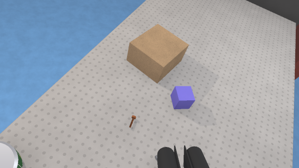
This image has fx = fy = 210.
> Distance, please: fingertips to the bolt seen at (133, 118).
Approx. 0.342 metres
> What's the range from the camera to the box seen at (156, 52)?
Approx. 0.500 metres
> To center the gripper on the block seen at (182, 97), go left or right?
Right
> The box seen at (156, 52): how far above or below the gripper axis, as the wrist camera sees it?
Up: 0.014 metres
